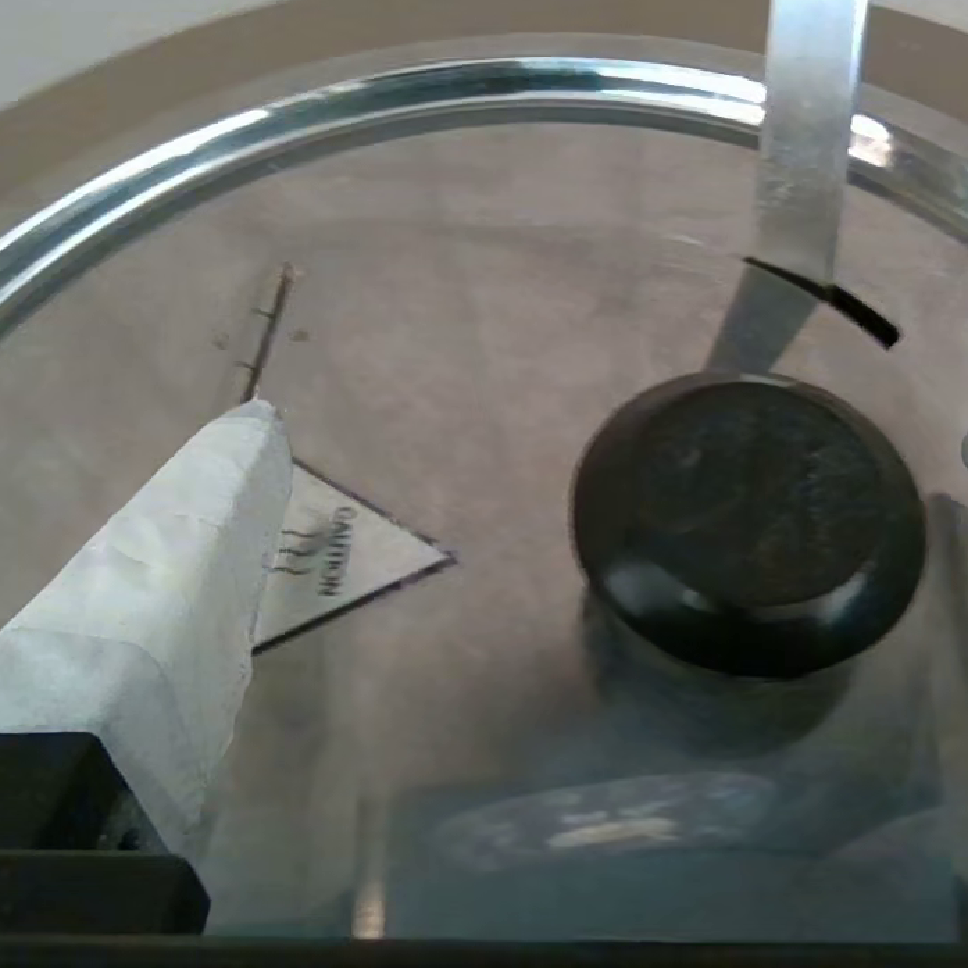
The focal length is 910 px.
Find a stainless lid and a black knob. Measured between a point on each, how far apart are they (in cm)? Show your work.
Stainless lid: at (495, 382), depth: about 15.3 cm
Black knob: at (750, 518), depth: about 11.0 cm
Offset across the image: about 4.0 cm
Depth offset = 15.3 - 11.0 = 4.3 cm
Straight-line distance = sqrt(offset across the image^2 + depth offset^2) = sqrt(4.0^2 + 4.3^2) = 5.9 cm
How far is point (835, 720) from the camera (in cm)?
12.0
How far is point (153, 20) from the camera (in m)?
0.216
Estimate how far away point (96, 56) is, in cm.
20.9
